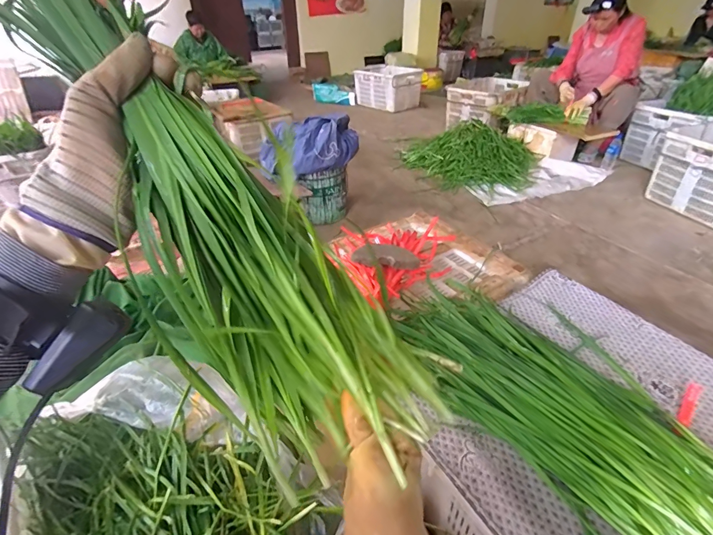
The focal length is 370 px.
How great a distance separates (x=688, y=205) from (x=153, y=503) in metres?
2.49

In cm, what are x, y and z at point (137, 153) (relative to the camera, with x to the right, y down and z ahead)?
(-15.6, -8.1, 26.3)

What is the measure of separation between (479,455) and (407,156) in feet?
8.08

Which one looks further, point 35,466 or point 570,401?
point 35,466

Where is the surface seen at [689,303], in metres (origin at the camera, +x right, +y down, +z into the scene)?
(1.200, 0.129, 1.329)

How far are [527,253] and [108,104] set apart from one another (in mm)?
1681

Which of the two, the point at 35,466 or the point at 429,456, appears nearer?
the point at 429,456

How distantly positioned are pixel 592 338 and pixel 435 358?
0.45 metres

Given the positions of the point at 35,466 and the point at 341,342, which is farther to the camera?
the point at 35,466

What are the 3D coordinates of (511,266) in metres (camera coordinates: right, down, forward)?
(0.355, -0.002, 0.844)

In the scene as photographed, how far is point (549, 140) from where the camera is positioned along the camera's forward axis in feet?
8.20

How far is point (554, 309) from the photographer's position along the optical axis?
719 mm

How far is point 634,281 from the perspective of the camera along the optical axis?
1.45 metres

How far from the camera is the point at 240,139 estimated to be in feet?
7.30

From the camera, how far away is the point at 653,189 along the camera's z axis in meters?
2.05

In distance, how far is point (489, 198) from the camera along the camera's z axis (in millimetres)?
2094

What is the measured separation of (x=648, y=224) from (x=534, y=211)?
542 mm

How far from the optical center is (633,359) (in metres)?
0.61

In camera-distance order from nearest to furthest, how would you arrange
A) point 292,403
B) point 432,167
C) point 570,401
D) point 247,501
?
point 292,403
point 570,401
point 247,501
point 432,167

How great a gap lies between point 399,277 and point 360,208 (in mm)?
1300

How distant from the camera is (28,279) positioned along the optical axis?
0.807 ft

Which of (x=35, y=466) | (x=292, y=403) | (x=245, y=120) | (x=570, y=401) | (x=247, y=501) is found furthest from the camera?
(x=245, y=120)

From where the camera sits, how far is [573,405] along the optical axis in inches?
18.61
